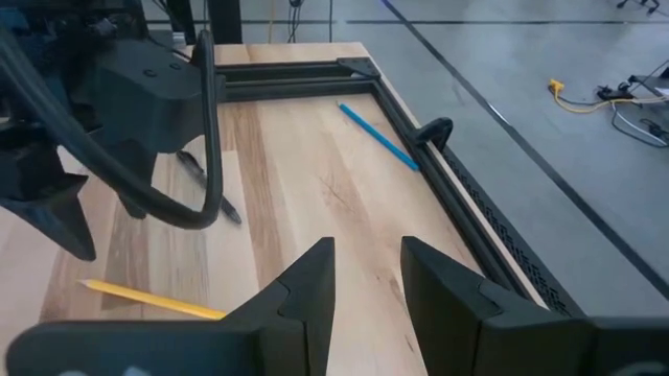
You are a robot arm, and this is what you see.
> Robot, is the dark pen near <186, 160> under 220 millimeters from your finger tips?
no
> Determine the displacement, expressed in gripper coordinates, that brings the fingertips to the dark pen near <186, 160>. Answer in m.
left: 0.188 meters, then down: 0.053 meters, then forward: 0.294 meters
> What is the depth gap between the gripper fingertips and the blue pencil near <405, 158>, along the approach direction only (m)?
approximately 0.346 meters
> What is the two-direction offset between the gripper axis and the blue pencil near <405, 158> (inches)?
right: 3.2 inches, then down: 2.5 inches
